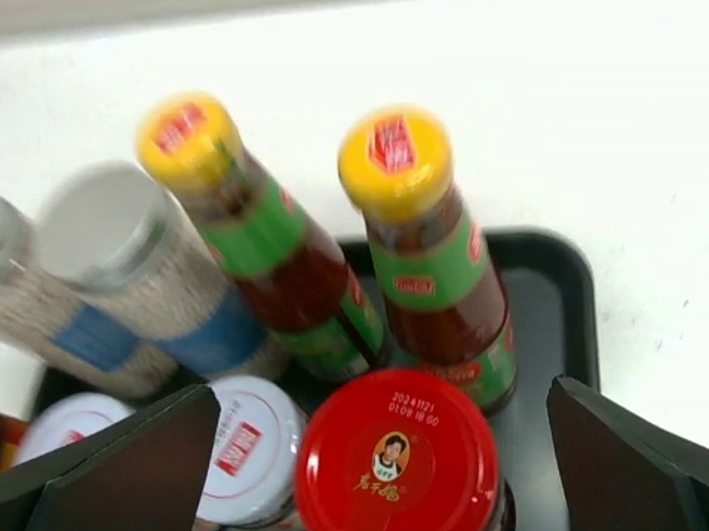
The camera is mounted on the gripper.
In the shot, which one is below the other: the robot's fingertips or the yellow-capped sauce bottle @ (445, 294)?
The robot's fingertips.

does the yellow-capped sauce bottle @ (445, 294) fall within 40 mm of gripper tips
No.

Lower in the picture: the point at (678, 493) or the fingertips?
The point at (678, 493).

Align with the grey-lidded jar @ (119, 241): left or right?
Left.

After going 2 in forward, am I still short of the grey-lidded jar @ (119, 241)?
Yes.

